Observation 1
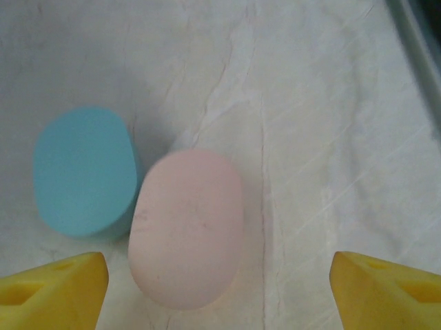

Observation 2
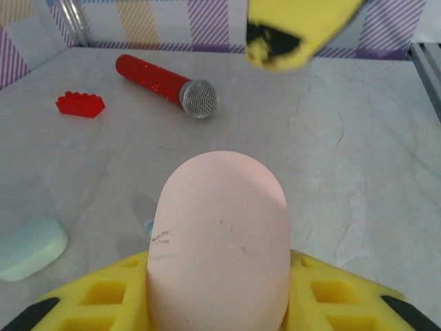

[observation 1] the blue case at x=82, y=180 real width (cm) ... 4.3
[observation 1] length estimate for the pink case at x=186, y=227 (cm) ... 5.7
